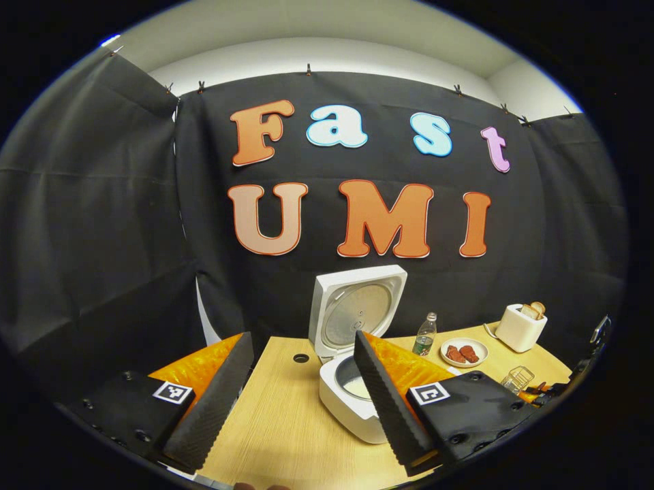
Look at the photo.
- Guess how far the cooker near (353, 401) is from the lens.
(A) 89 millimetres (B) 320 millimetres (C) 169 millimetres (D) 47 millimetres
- (B) 320 millimetres
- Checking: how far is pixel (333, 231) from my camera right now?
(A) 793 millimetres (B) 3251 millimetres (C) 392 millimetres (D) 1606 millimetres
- (A) 793 millimetres
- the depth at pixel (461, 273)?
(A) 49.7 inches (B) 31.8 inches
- (B) 31.8 inches
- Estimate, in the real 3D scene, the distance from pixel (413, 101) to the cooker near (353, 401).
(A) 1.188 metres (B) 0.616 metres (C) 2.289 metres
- (A) 1.188 metres
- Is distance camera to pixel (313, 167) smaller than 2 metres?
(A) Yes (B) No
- (A) Yes
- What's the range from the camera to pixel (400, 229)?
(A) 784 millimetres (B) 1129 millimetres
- (A) 784 millimetres
